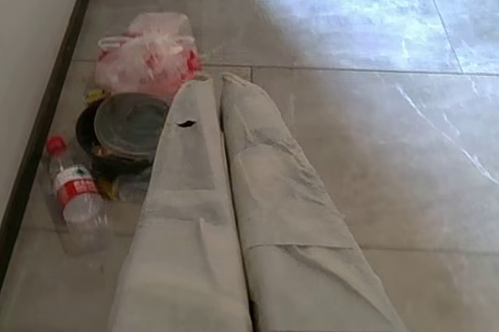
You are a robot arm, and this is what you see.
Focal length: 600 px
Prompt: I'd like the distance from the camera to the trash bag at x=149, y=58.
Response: 1050 millimetres.

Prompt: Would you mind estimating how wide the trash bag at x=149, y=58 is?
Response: About 186 millimetres, judging by the image.

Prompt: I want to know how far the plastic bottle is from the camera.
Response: About 904 millimetres from the camera.

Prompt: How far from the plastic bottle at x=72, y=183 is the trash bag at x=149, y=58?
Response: ~277 millimetres

